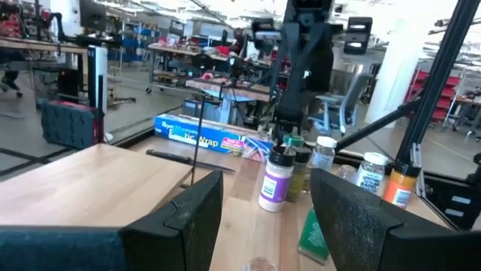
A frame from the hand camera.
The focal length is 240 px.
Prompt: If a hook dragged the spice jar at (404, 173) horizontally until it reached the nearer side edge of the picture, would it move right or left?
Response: Right

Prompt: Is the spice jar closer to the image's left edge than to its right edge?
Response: No

